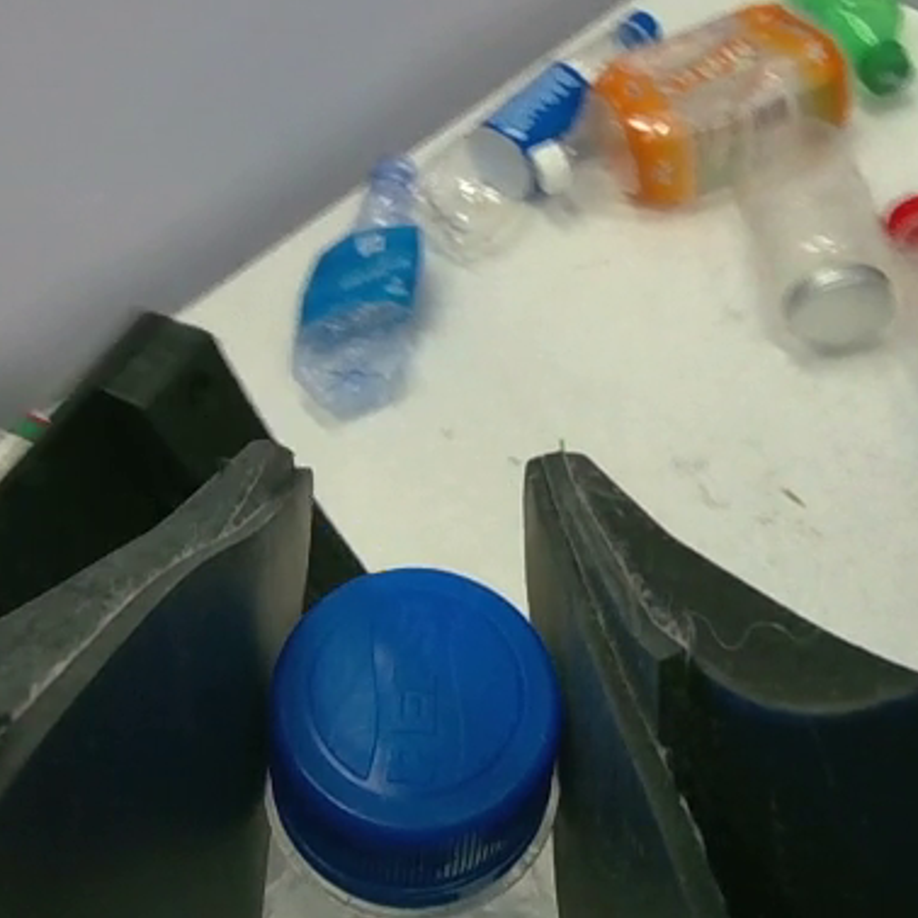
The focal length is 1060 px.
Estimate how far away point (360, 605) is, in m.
0.11
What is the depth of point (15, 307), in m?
0.71
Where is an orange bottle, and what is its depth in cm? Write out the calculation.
Pixel: (749, 74)
Edge pixels: (606, 155), (834, 41)
Size in the image = √((834 − 606)² + (155 − 41)²) = 255 px
Actual size ≈ 15.1 cm
Distance from the camera = focal length × actual size / size in the image = 1060 × 15.1 / 255 = 62.8 cm
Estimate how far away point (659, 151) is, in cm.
63.4
